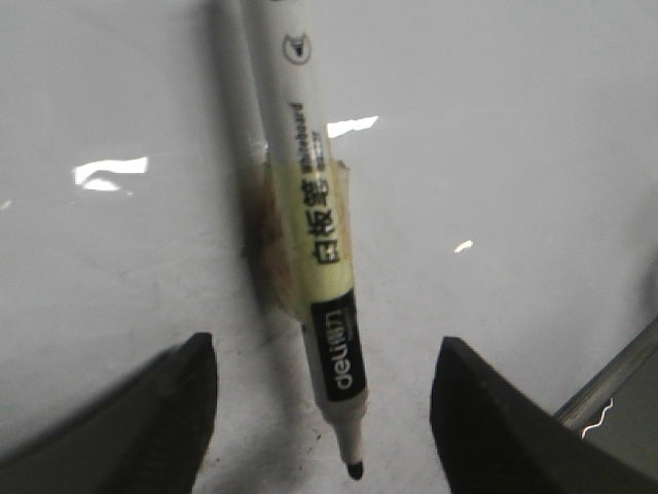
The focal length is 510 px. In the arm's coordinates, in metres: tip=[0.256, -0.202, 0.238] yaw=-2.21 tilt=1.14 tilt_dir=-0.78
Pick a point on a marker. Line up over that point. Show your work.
Marker: at (280, 35)
Spot straight below the gripper: (272, 445)
Gap right in the image ≈ -0.029 m
Gap up in the image ≈ 0.048 m
Image right, in the arm's axes = (cos(yaw), sin(yaw)) = (cos(-2.21), sin(-2.21)) = (-0.597, -0.803)
Image up, in the arm's axes = (-sin(yaw), cos(yaw)) = (0.803, -0.597)
Move = gap right · image right + gap up · image up = -0.029 · (-0.597, -0.803) + 0.048 · (0.803, -0.597) = (0.056, -0.005) m
Goal = tip + move = (0.256, -0.202) + (0.056, -0.005) = (0.312, -0.207) m
Length of the move = √(0.056² + (-0.005)²) = 0.056 m
Lined up before the move (within 0.02 m)? 0.056 ≥ 0.02, so no
